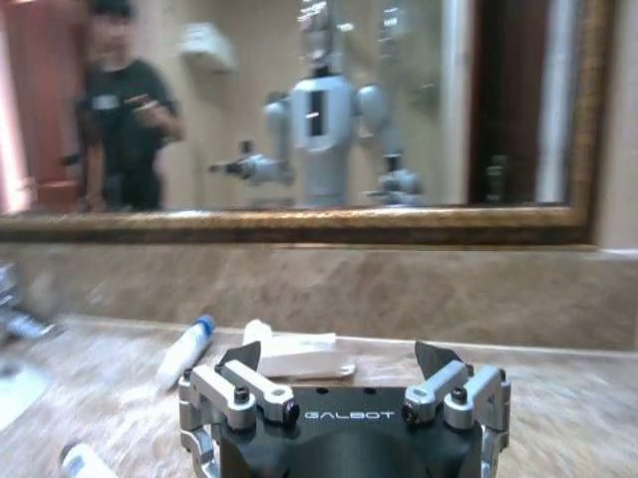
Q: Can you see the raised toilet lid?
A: No
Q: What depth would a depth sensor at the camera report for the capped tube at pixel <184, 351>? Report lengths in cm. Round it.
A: 50 centimeters
